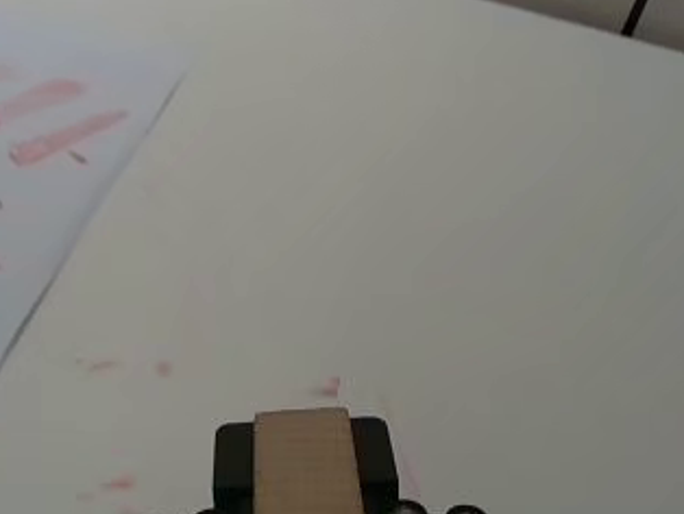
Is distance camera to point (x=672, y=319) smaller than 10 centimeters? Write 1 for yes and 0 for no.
0
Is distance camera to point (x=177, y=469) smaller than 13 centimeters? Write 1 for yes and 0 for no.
0
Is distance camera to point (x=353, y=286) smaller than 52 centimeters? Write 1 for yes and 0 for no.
1
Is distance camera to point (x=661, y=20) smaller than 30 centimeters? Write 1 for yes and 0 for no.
0
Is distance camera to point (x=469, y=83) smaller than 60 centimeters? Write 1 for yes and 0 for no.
1
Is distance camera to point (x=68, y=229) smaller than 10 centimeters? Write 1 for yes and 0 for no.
0
